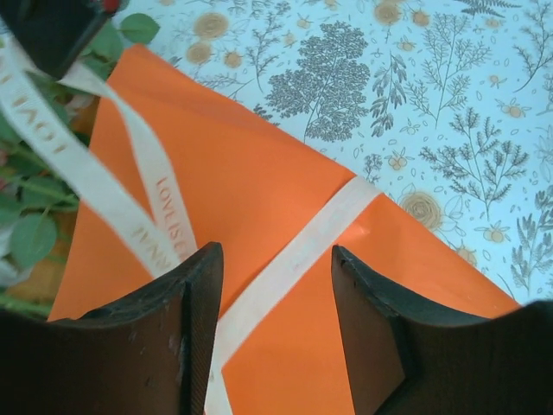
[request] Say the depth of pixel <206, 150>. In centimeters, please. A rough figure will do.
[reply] 27 centimeters.
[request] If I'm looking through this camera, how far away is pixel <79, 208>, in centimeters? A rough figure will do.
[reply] 26 centimeters.
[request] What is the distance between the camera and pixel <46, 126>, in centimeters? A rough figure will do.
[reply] 17 centimeters.
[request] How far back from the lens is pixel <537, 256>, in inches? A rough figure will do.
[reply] 12 inches.
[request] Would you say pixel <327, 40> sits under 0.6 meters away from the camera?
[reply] Yes.
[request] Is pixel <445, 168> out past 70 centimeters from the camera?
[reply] No.
